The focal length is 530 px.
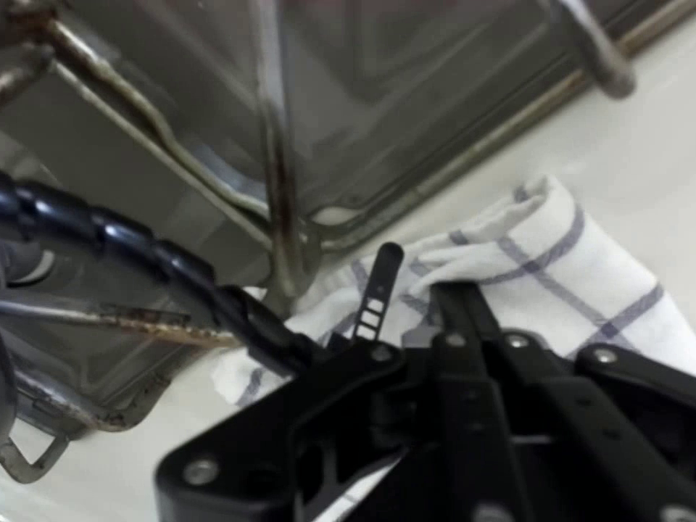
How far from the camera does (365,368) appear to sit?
11.4cm

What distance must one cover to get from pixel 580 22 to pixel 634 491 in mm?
79

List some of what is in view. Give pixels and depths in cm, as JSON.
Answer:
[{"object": "burner grate", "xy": [278, 131], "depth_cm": 12.5}]

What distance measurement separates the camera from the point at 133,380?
9.61 inches

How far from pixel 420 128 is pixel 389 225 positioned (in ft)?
0.108

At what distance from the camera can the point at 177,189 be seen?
0.199 metres

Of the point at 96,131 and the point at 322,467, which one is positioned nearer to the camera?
the point at 322,467

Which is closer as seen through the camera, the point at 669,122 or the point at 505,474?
the point at 505,474

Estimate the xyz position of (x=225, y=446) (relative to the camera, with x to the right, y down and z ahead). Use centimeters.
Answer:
(-2.1, 3.2, 9.1)

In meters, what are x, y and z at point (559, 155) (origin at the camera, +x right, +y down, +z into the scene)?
(0.060, -0.030, 0.150)

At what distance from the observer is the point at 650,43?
12.9 cm

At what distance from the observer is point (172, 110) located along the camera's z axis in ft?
0.566

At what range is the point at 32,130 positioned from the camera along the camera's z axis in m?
0.196

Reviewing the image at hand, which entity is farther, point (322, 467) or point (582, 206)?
point (582, 206)

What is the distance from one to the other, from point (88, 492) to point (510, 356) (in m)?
0.323

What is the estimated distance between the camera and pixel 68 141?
0.196m

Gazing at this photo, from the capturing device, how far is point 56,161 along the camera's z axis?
20.3 centimetres

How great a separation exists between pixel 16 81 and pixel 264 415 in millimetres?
122
